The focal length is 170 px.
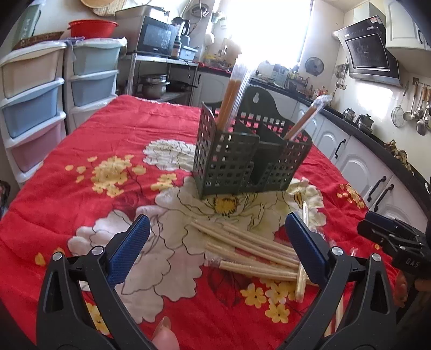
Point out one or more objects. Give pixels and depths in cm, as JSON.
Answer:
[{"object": "red floral cloth", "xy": [102, 140], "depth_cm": 29.0}, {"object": "dark green perforated utensil holder", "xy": [242, 158], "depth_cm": 22.2}]

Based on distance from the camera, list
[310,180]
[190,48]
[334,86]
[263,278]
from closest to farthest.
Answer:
[263,278], [310,180], [190,48], [334,86]

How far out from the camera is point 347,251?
193mm

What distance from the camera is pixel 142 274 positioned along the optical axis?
0.417ft

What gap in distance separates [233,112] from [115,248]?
0.155 metres

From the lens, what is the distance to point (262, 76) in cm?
198.4

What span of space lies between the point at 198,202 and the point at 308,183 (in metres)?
0.261

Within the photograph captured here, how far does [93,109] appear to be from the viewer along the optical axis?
633 mm

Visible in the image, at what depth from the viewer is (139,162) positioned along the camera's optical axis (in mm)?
266

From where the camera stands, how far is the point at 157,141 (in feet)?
1.098

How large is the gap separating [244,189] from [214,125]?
12.4 cm

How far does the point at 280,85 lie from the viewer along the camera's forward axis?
2.032 metres

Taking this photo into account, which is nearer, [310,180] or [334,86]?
[310,180]

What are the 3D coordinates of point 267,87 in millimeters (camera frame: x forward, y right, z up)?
(1689, 607, 973)

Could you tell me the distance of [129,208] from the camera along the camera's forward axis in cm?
18.6

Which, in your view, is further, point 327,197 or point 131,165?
point 327,197

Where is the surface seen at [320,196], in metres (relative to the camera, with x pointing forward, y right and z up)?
(0.299, 0.222, -0.053)

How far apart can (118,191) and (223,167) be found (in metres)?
0.153
